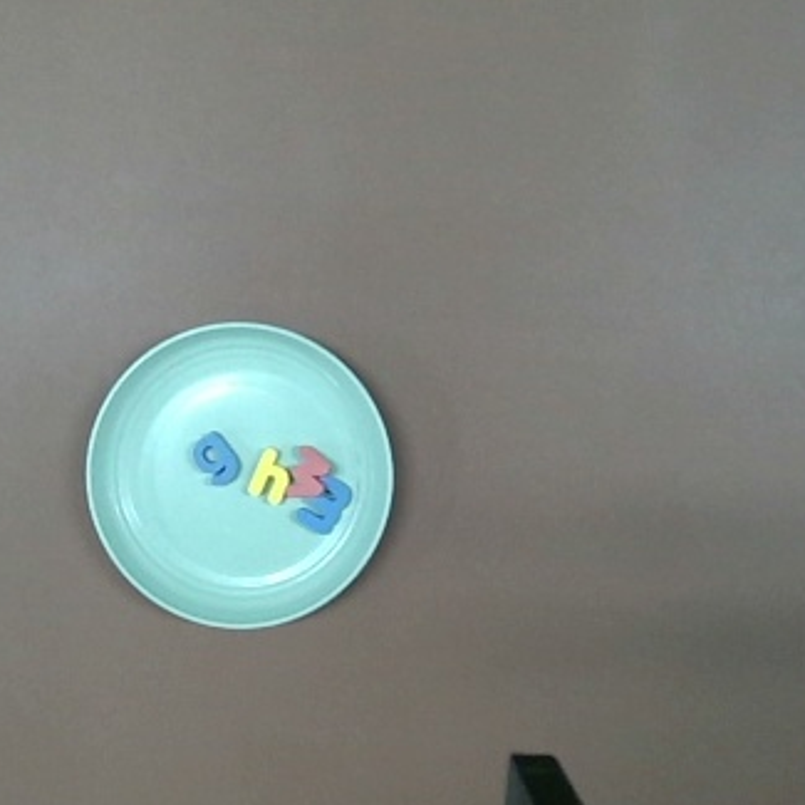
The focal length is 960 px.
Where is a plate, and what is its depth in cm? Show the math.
Position in the image: (219, 553)
Endpoints: (87, 475), (392, 475)
Size in the image = 392 - 87 = 305 px
Real size ~ 20.0 cm
Distance from the camera = focal length * real size / size in the image = 960 * 20.0 / 305 = 63.0 cm
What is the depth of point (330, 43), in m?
0.63
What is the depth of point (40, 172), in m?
0.64
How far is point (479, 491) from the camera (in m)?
0.64
